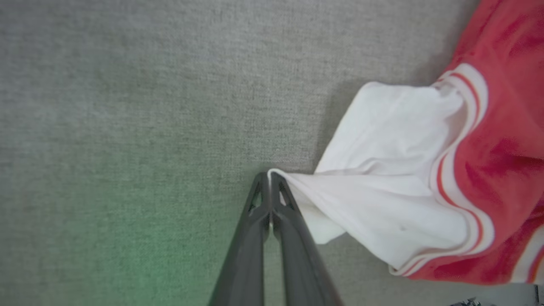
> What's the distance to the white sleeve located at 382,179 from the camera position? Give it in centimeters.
12.9 cm
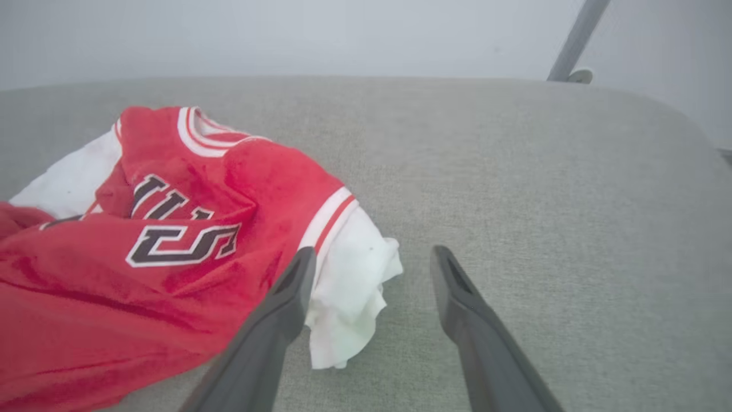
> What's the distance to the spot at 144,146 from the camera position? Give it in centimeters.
23.7 cm
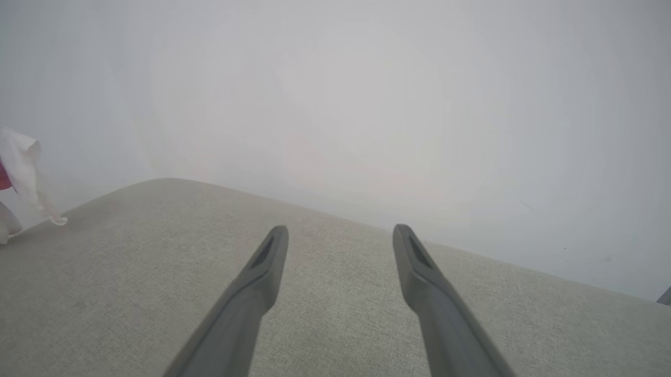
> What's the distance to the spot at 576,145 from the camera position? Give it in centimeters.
34.9 cm
